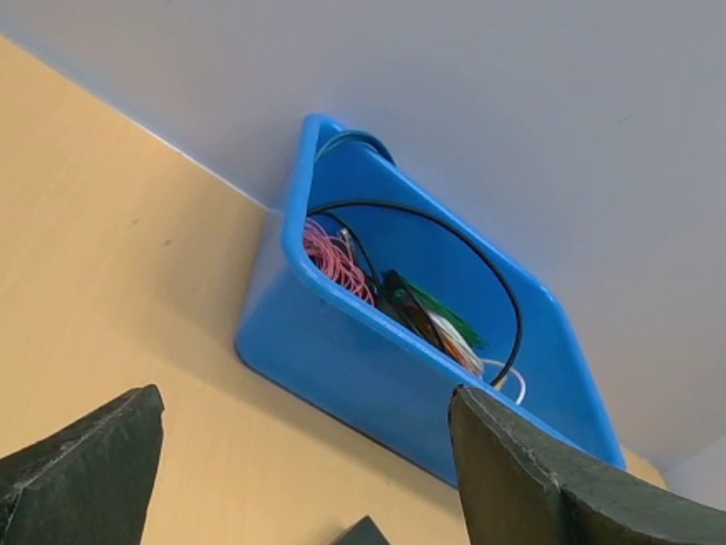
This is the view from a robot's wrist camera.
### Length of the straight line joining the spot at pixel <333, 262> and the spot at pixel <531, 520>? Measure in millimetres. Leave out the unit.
540

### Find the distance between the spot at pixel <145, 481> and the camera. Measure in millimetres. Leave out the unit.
149

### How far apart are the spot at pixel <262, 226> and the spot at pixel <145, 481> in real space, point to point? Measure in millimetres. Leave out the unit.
552

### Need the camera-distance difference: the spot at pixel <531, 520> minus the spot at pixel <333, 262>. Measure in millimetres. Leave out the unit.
-535

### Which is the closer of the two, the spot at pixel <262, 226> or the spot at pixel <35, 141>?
spot at pixel <35, 141>

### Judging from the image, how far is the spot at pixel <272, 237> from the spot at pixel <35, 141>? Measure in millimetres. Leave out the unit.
216

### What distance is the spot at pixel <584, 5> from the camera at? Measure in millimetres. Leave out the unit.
631

